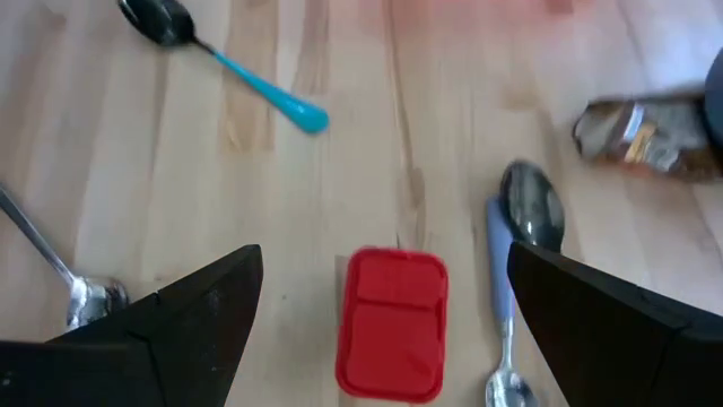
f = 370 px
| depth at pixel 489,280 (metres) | 0.25 |
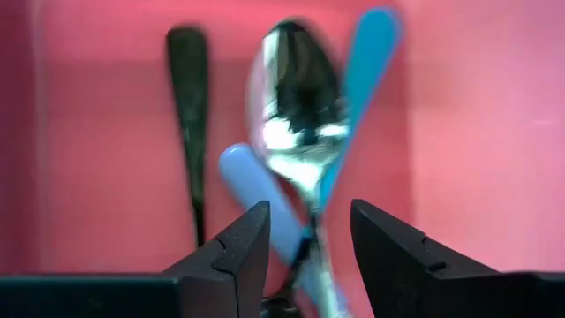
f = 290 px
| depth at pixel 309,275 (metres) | 0.12 |
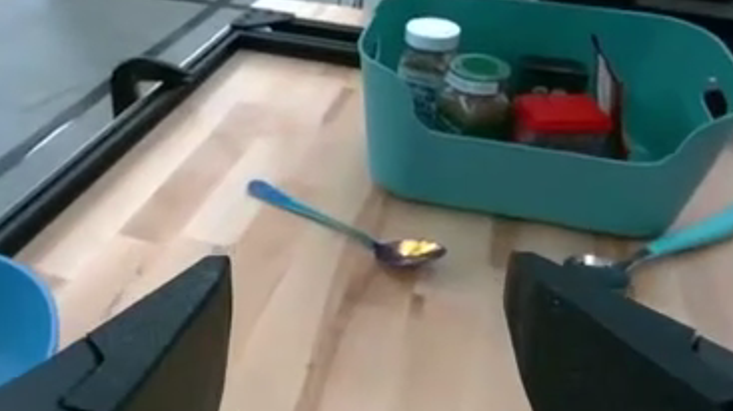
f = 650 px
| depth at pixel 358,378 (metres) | 0.38 |
